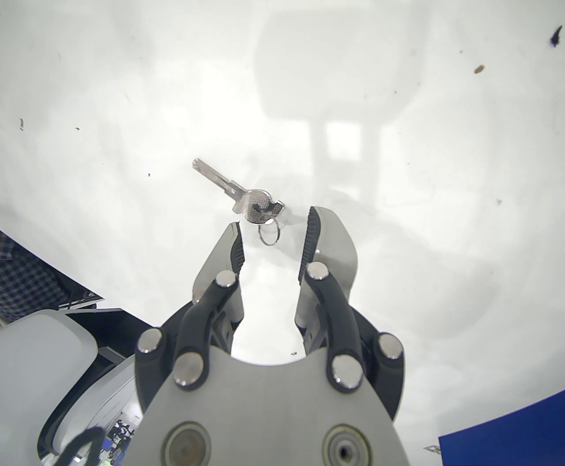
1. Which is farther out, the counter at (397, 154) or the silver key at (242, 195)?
the silver key
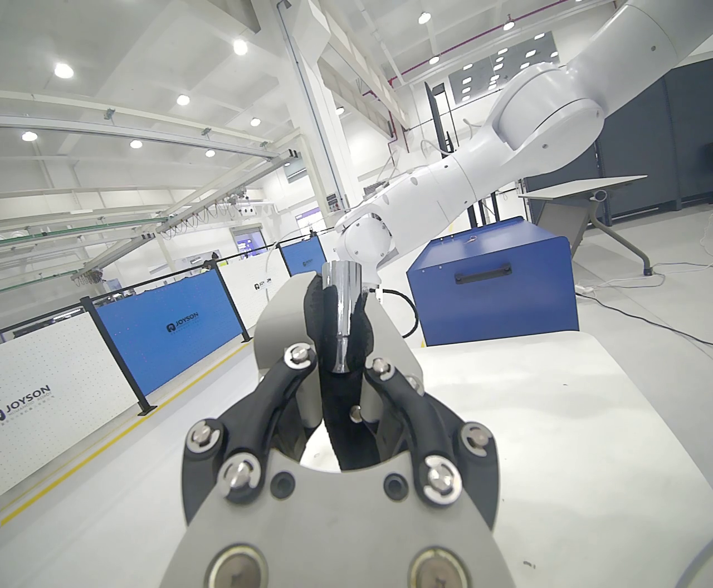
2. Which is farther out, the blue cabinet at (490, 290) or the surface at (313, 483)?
the blue cabinet at (490, 290)
